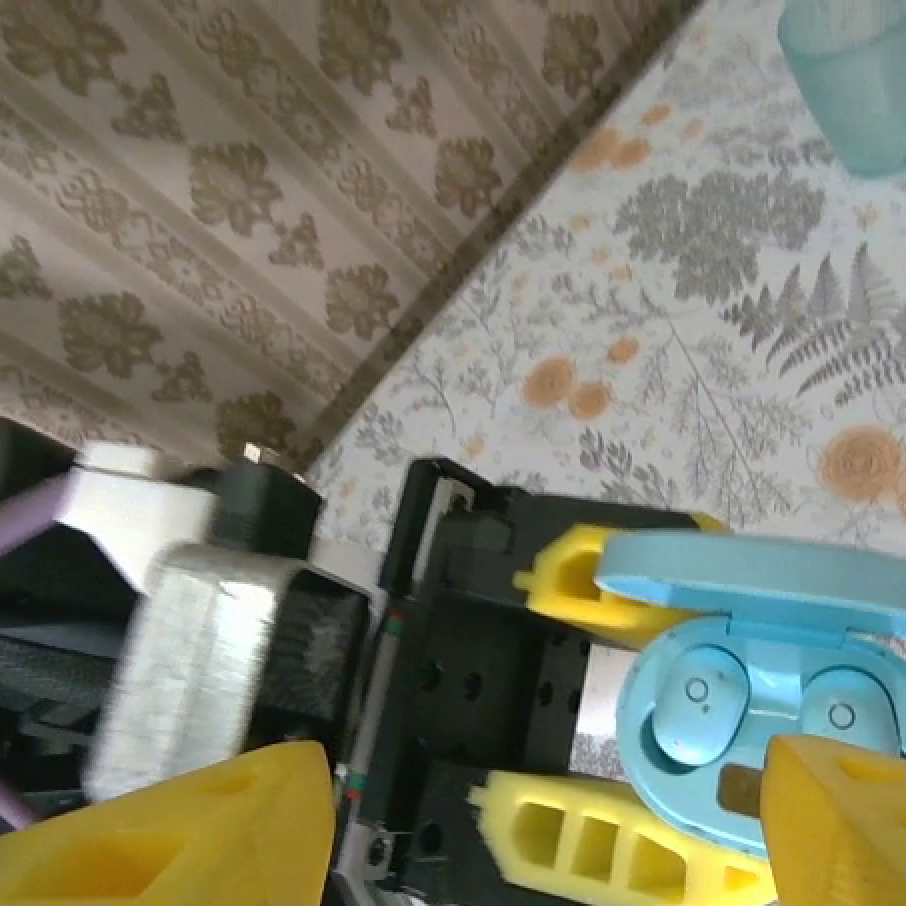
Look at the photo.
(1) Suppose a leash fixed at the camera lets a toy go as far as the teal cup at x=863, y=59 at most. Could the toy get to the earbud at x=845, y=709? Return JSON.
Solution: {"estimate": "yes"}
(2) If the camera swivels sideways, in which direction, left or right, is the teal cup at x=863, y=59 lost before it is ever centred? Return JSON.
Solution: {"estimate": "left"}
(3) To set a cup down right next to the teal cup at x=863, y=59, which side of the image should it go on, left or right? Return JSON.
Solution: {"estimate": "right"}
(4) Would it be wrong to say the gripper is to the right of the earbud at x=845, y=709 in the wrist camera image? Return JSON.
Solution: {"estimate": "yes"}
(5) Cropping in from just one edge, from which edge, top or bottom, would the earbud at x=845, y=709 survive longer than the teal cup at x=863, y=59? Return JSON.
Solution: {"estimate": "top"}
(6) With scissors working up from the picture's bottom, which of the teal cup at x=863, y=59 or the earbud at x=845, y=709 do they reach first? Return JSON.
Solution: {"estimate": "the earbud"}
